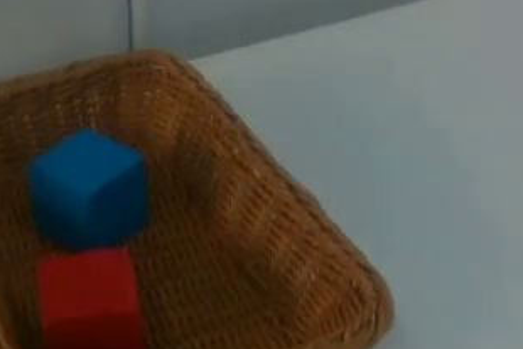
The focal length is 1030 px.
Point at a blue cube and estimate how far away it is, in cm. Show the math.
Position in the image: (90, 181)
Edges: (30, 195), (148, 183)
Size in pixels = sqrt((148 - 30)^2 + (195 - 183)^2) = 119 px
True size: about 7.0 cm
Distance from the camera = focal length * true size / size in pixels = 1030 * 7.0 / 119 = 60.6 cm
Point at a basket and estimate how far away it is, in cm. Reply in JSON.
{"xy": [262, 299], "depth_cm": 58.5}
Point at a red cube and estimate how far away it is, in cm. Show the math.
Position in the image: (90, 307)
Edges: (42, 324), (141, 312)
Size in pixels = sqrt((141 - 42)^2 + (324 - 312)^2) = 100 px
True size: about 4.9 cm
Distance from the camera = focal length * true size / size in pixels = 1030 * 4.9 / 100 = 50.5 cm
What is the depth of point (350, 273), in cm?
52.2
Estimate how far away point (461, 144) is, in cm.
70.6
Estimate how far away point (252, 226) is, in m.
0.60
